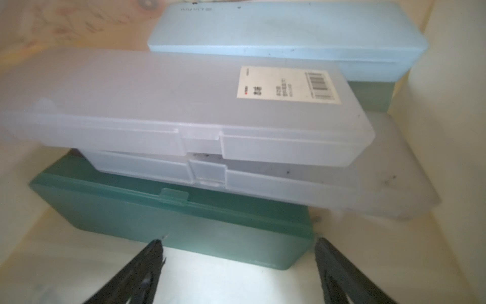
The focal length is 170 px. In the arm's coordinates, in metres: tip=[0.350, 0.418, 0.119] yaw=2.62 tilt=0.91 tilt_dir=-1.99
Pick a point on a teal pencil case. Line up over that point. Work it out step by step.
Teal pencil case: pixel (183, 221)
Spot straight below the gripper: (245, 246)
Gap right in the image ~ -0.044 m
Gap up in the image ~ 0.014 m
Image right, in the arm's axes = (cos(yaw), sin(yaw)) = (cos(2.62), sin(2.62)) = (-0.867, 0.498)
Image up, in the arm's axes = (-sin(yaw), cos(yaw)) = (-0.498, -0.867)
Move = gap right * image right + gap up * image up = -0.044 * (-0.867, 0.498) + 0.014 * (-0.498, -0.867) = (0.031, -0.034) m
New position = tip + move = (0.350, 0.418) + (0.031, -0.034) = (0.381, 0.384) m
Length of the move = sqrt(0.031**2 + (-0.034)**2) = 0.046 m
Lined up before moving (within 0.02 m)? 0.046 >= 0.02, so no
